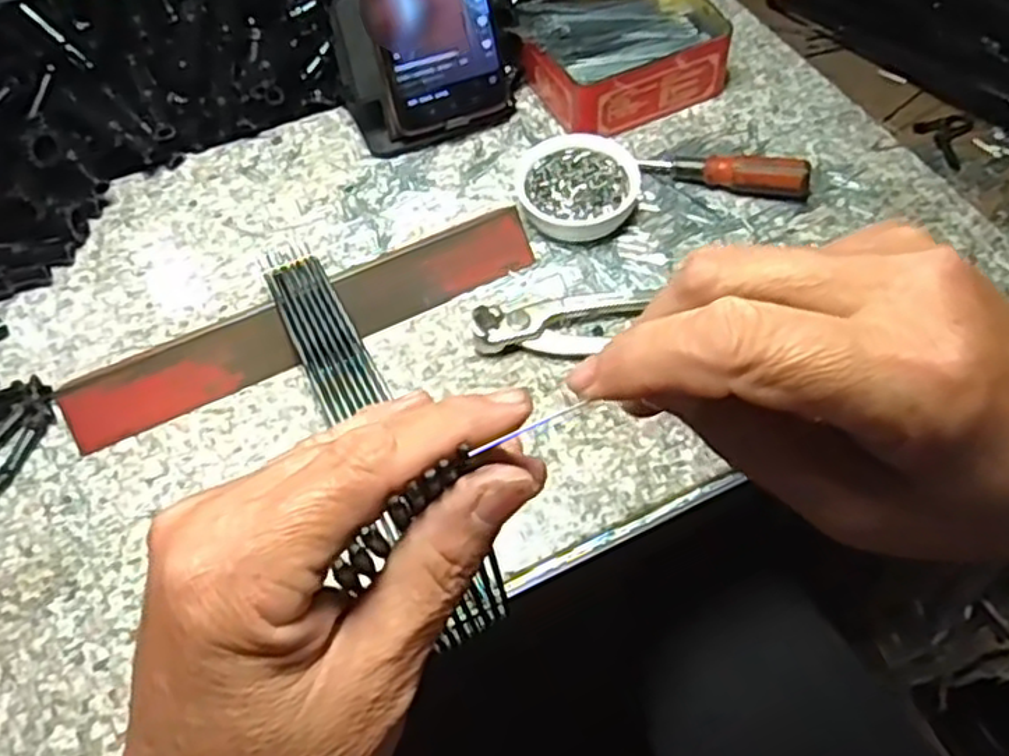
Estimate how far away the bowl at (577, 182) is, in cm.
51.2
